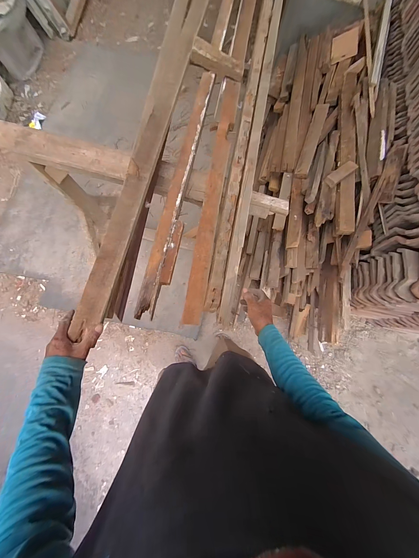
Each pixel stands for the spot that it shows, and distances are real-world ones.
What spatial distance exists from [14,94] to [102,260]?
2.364 m

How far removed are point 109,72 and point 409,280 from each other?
279.3 cm

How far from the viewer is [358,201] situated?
1.069m

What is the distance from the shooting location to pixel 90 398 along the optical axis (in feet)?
4.429

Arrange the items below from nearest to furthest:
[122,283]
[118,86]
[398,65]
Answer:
[122,283]
[398,65]
[118,86]

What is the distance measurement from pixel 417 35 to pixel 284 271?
129.8 centimetres

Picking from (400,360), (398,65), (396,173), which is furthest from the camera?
(400,360)

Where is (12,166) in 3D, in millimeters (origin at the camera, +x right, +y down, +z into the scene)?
(-1497, -856, 1648)

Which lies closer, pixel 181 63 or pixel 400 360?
pixel 181 63

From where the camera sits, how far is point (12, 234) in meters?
1.539

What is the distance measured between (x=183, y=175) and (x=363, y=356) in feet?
5.233

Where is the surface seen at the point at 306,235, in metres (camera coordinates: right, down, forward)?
(0.536, -0.243, 1.196)

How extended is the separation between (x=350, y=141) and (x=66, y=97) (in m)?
2.141

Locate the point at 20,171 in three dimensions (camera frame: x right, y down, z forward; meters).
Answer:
(-1.448, -0.825, 1.657)

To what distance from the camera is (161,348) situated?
1.401m

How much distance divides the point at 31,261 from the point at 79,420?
109.1 centimetres

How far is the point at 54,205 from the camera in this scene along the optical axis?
1665 millimetres

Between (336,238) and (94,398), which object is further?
(94,398)

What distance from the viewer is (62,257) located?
146.6cm

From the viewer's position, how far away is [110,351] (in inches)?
55.22

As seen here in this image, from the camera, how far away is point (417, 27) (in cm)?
106.3

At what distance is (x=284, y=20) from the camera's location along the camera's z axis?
147.0cm

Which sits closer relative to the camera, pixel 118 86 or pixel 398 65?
pixel 398 65
